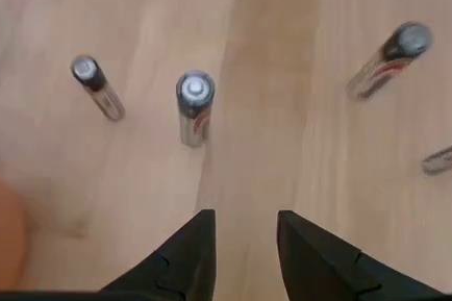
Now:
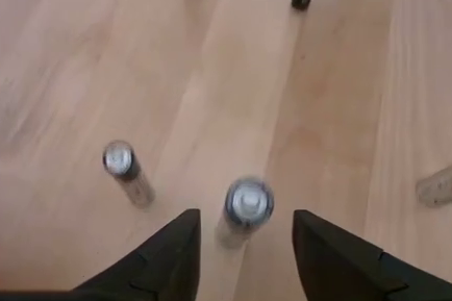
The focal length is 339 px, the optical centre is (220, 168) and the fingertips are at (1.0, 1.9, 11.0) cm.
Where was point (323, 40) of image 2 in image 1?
out of view
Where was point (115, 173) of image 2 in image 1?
[82, 79]
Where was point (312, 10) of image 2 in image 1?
out of view
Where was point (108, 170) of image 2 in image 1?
[77, 78]
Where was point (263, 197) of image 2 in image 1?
[205, 84]
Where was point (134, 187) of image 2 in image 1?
[104, 98]
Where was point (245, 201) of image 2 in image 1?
[191, 87]
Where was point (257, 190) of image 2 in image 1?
[201, 80]
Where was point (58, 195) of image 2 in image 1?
[41, 117]
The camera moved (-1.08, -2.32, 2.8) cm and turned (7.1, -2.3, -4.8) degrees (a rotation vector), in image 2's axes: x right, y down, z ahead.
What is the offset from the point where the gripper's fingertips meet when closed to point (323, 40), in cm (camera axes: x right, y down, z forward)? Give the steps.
Same point in image 1: out of view, so can't triangulate
Depth ≈ 17.8 cm
Right of the camera = (x - centre x) · depth / focal length = (323 - 220) · 17.8 / 339 = 5.4 cm
Down from the camera = (y - centre y) · depth / focal length = (40 - 168) · 17.8 / 339 = -6.7 cm
From the fingertips = (right, down, depth) - fingertips = (5.4, -6.7, 17.8) - (1.0, 1.9, 11.0) = (4.4, -8.6, 6.8) cm
Between the fingers? no
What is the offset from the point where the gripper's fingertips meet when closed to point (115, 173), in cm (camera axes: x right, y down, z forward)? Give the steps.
Same point in image 1: (82, 79)
Lens distortion: small
Corrected for the turn = (82, 79) rotated by (-7.1, 2.3, 4.8) degrees = (107, 114)
Parallax in y = 114 - 173 = -59 px
Pixels from centre = 114 - 168 = -54 px
Depth = (focal length · move down - pixels from centre · move ahead) / parallax = (339 · (-2.32) - (-54) · 2.8) / (-59) = (-786.48 - (-151.2)) / (-59) = -635.28 / (-59) = 10.8 cm
Right of the camera = (x - centre x) · depth / focal length = (115 - 220) · 10.8 / 339 = -3.3 cm
Down from the camera = (y - centre y) · depth / focal length = (173 - 168) · 10.8 / 339 = 0.2 cm
From the fingertips = (right, down, depth) - fingertips = (-3.3, 0.2, 10.8) - (1.0, 1.9, 11.0) = (-4.3, -1.7, -0.2) cm
Between the fingers? maybe
